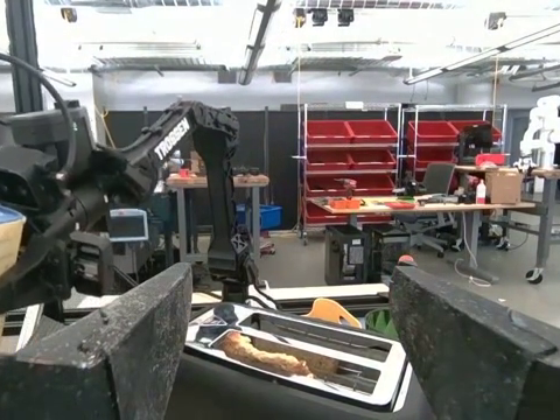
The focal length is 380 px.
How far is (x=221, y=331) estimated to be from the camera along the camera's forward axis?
0.32m

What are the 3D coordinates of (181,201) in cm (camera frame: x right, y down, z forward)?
(-65.3, -5.7, 243.8)

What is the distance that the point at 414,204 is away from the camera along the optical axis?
289.3 cm

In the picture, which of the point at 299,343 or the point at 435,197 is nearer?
the point at 299,343

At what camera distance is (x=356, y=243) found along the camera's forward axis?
272.7 cm

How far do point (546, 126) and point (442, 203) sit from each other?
90.7 cm

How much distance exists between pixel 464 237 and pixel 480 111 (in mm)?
1809

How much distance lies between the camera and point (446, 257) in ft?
11.59

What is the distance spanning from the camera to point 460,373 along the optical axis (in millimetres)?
76

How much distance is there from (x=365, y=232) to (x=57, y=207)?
100.81 inches

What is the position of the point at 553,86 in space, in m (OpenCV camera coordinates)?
(3.273, -1.479, 4.764)

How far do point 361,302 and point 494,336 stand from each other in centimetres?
74.8

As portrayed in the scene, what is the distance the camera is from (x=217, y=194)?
0.67 meters

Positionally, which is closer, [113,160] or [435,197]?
[113,160]

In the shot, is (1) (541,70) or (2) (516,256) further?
(1) (541,70)

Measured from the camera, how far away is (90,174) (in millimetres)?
350

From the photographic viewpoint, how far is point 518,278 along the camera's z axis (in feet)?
10.08
